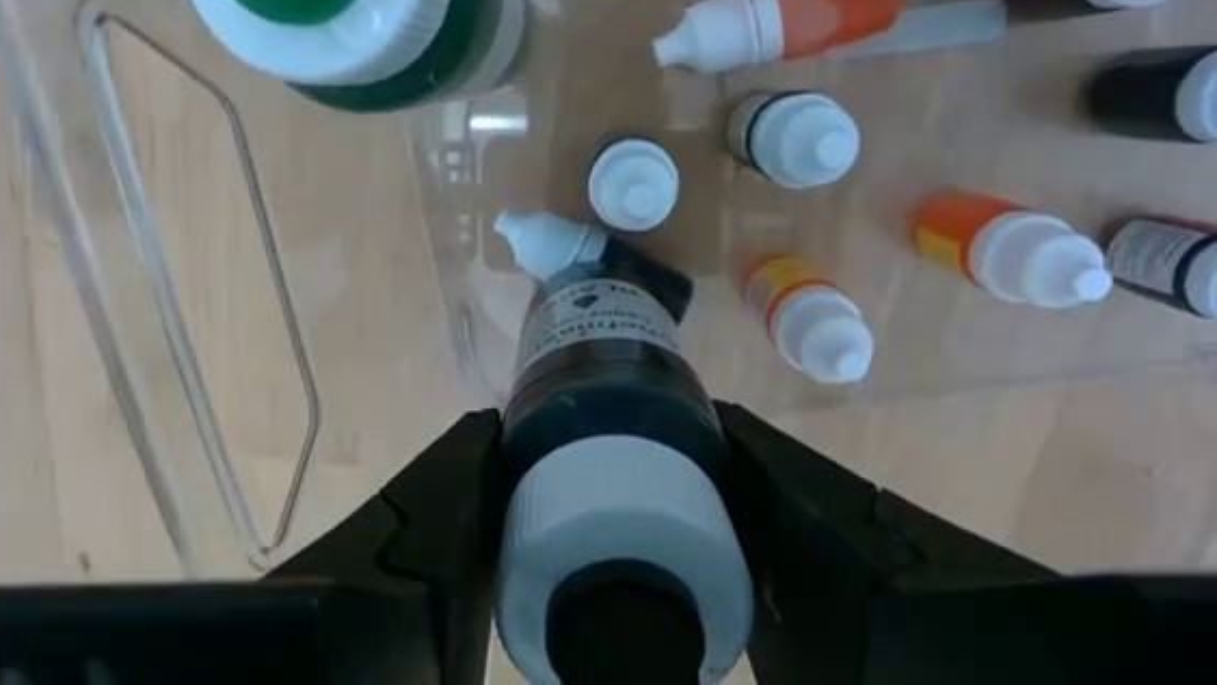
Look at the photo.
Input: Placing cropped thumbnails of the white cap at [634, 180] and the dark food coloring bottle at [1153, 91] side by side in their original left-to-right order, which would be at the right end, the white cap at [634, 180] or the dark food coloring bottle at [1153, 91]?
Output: the dark food coloring bottle
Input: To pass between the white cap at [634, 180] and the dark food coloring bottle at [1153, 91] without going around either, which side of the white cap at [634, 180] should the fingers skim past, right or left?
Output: right
